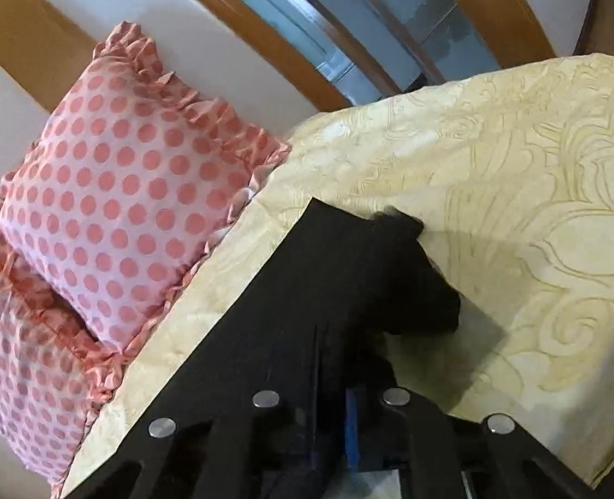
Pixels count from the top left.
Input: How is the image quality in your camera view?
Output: Somewhat soft and blurry
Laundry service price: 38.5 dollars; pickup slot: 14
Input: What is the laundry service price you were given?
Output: The laundry service price is 38.5 dollars.
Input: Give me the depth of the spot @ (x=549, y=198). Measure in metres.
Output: 0.108
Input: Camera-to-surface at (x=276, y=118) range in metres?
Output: 0.648
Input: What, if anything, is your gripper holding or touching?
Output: My gripper seems to be touching a piece of black cloth.
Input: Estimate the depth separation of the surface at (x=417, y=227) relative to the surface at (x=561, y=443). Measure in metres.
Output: 0.095
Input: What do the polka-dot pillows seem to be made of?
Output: Soft fabric
